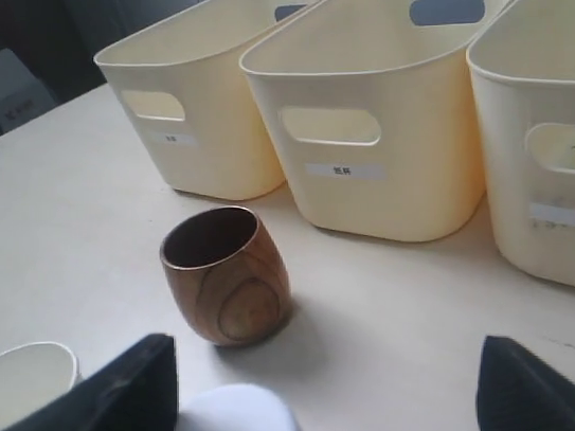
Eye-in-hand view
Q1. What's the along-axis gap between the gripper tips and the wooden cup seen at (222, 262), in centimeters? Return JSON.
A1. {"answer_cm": 18.0}

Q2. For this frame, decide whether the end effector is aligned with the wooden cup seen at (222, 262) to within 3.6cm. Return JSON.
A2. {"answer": false}

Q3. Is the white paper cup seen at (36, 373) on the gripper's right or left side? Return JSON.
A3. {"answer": "left"}

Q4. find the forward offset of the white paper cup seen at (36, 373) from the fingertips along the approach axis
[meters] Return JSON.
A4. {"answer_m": 0.135}

